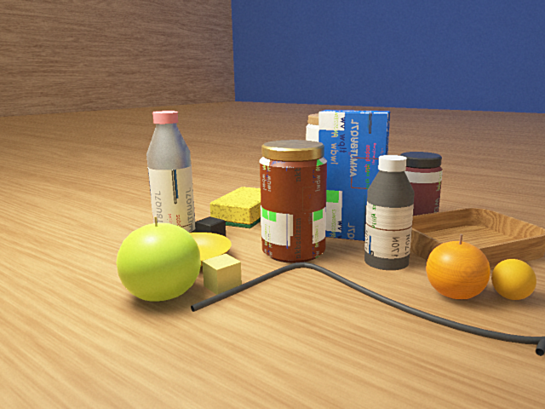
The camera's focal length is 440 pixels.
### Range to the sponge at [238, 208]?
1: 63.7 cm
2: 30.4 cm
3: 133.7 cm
1

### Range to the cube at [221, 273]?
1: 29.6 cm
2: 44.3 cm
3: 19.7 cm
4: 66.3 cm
2

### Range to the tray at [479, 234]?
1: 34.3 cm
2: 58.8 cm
2

